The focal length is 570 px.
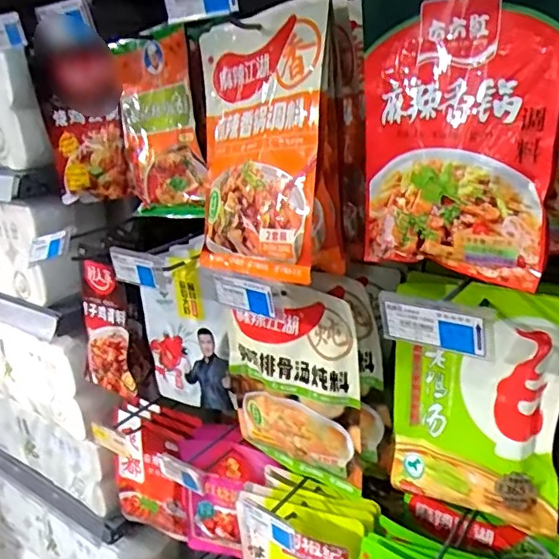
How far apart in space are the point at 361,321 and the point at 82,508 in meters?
0.796

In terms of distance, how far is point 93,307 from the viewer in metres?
0.882

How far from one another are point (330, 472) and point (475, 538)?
8.84 inches

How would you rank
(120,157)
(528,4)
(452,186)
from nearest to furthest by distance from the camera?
(528,4)
(452,186)
(120,157)

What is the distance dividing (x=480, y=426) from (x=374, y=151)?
11.67 inches

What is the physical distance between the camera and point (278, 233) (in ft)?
1.854

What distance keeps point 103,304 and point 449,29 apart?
2.057 feet

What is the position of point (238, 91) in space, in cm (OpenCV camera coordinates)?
(-4.5, -20.6, 62.5)

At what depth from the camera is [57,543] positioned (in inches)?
49.08

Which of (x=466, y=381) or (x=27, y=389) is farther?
(x=27, y=389)

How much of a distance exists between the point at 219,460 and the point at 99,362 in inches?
9.72

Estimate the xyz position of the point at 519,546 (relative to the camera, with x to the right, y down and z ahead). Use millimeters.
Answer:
(311, 345, 737)

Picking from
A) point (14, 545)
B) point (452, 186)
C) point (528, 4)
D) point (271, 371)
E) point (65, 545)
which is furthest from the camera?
point (14, 545)

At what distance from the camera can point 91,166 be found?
2.681 ft

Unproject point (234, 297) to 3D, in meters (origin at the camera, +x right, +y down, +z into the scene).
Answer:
(-0.050, 0.020, 0.629)

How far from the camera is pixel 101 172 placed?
2.691 ft

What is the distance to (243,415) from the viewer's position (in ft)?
2.504

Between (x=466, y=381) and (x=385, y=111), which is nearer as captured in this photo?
(x=385, y=111)

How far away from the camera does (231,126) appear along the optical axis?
24.95 inches

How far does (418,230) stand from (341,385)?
0.724ft

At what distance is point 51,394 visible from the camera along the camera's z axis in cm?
107.5

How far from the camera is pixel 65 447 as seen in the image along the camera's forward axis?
1118 mm
